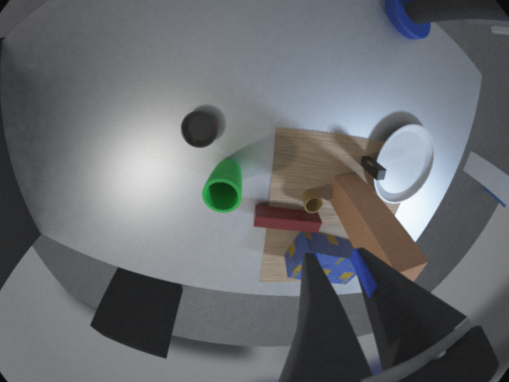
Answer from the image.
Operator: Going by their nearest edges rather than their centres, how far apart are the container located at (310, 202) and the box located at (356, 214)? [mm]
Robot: 24 mm
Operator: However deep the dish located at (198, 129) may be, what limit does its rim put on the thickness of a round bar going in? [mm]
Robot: 50 mm
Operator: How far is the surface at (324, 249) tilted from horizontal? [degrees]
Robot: 90 deg
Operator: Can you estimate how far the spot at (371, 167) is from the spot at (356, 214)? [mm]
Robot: 85 mm
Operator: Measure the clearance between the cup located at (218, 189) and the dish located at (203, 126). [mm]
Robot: 30 mm
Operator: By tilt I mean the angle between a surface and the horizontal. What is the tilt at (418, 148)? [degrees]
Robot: 0 deg
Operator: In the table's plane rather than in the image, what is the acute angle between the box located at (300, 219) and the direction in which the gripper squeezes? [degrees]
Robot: 7 deg
